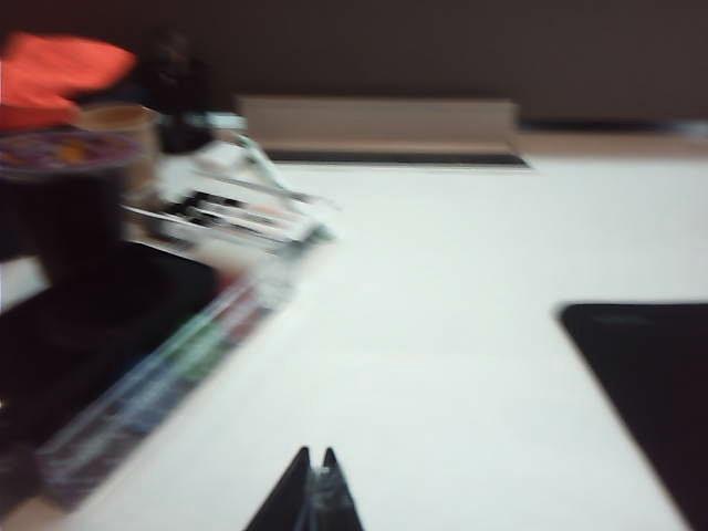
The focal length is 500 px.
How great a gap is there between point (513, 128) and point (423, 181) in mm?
253

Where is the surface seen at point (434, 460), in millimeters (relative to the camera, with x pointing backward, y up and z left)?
(-262, -101, -37)

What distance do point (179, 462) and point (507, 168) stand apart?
0.494 m

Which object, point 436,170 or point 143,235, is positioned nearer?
point 143,235

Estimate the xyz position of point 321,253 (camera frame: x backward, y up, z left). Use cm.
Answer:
(-43.9, 1.1, 3.7)

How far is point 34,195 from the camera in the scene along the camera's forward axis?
0.954 ft

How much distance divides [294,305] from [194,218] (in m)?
0.145

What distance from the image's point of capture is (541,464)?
0.261m

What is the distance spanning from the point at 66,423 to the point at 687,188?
621mm

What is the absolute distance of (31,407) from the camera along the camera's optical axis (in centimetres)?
22.2

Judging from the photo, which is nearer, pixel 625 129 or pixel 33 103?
pixel 33 103

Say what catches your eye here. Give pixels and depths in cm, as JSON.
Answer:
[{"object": "orange cloth", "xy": [61, 72], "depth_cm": 51.9}]

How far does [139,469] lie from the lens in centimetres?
25.6

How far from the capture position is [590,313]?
362 mm

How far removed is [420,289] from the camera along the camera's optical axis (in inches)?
15.48

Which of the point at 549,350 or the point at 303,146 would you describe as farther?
the point at 303,146

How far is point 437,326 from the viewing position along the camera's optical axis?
354mm

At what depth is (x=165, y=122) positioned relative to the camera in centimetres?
62.5
